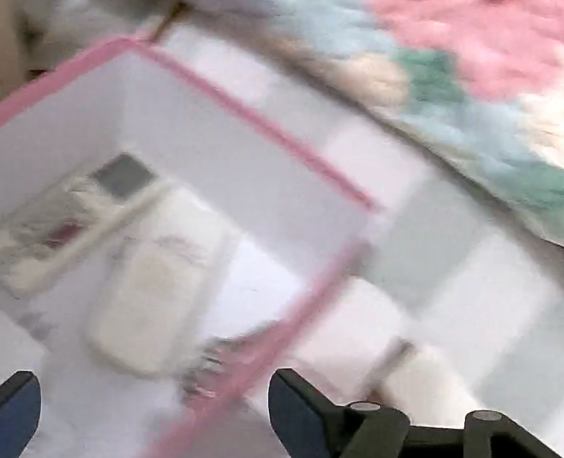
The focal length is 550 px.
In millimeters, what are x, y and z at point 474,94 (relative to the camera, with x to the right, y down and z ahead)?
(123, -83, 328)

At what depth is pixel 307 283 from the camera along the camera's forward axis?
38.9cm

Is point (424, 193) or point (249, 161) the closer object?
point (249, 161)

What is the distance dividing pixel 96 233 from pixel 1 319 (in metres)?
0.09

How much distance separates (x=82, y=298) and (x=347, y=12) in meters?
0.26

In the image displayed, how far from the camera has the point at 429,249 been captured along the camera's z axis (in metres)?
0.40

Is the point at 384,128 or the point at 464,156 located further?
the point at 384,128

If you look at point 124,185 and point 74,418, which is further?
point 124,185

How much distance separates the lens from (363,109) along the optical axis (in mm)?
408

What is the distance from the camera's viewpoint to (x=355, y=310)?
1.216 ft

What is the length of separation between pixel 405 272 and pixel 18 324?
0.897 feet

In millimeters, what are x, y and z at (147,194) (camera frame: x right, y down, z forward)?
(-95, -25, 386)

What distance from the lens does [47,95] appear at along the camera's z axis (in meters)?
0.32

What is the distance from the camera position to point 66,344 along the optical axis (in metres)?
0.33

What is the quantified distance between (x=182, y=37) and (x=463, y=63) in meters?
0.23

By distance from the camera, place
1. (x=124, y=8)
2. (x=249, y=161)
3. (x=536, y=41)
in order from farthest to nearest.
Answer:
1. (x=124, y=8)
2. (x=249, y=161)
3. (x=536, y=41)

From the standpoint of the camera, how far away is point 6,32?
36.5 cm

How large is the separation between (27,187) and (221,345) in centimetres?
17.2

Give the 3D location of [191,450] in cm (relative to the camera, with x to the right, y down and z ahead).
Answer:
(-5.1, 13.2, 31.1)

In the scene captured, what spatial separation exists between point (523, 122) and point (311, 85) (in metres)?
0.17

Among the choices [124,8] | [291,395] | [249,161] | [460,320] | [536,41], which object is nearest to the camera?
[291,395]

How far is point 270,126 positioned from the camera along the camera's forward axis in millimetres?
321

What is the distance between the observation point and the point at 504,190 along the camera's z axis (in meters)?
0.34
